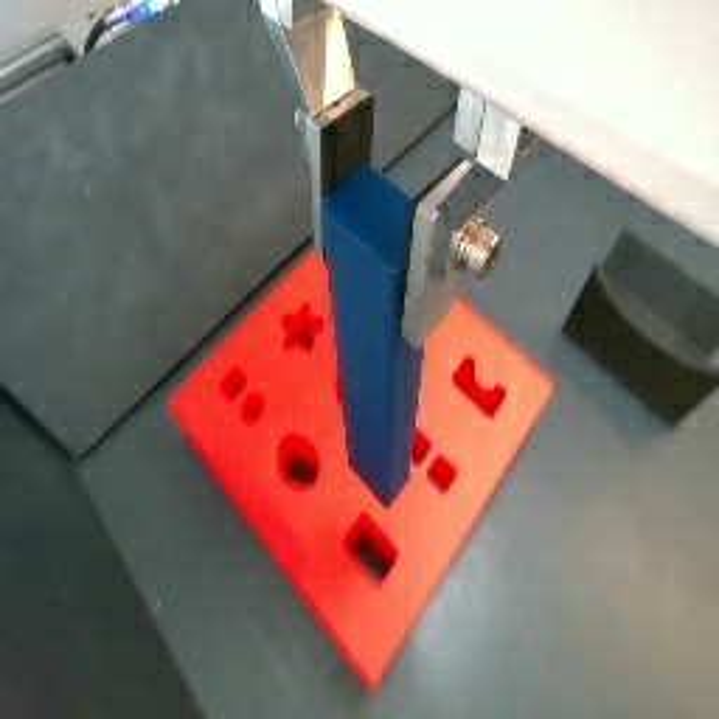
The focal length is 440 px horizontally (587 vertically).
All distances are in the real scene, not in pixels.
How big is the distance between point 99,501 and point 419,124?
47.2cm

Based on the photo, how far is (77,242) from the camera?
1.232 feet

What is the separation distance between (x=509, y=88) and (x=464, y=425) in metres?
0.297

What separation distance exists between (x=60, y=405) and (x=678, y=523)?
1.761 feet

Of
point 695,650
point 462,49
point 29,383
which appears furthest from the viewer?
point 29,383

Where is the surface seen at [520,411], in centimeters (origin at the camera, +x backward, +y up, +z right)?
(-35.8, -3.0, 13.9)

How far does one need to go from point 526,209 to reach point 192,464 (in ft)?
1.386

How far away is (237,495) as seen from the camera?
0.333m

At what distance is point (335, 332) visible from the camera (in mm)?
181

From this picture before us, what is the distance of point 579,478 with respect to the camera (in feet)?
1.266

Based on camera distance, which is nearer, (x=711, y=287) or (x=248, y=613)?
(x=248, y=613)

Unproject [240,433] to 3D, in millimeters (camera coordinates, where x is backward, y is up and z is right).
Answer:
(-352, -43, -89)

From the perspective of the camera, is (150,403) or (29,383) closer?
(29,383)

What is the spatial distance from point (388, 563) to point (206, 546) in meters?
0.153

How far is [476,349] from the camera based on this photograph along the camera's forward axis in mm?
382

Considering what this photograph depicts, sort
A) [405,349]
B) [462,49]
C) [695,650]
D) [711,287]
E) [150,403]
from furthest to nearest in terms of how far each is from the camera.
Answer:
[711,287], [150,403], [695,650], [405,349], [462,49]

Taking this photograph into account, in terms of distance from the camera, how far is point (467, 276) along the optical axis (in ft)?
1.563

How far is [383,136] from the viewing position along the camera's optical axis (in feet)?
1.704

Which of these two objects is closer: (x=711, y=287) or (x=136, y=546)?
(x=136, y=546)

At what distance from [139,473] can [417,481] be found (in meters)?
0.247

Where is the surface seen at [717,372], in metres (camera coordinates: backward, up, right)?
(-0.349, -0.006, 0.294)

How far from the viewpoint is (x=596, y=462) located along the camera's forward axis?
0.392 metres

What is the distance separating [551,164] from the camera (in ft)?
1.789
